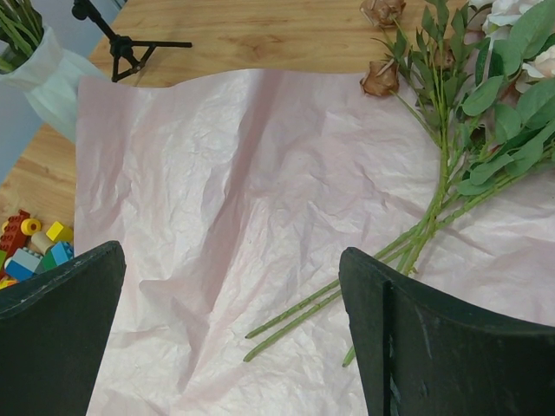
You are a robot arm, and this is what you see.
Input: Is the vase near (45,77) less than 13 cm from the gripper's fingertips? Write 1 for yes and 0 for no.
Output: 0
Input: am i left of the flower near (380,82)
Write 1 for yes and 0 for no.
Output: 1
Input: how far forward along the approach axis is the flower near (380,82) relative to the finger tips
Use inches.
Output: 11.6 in
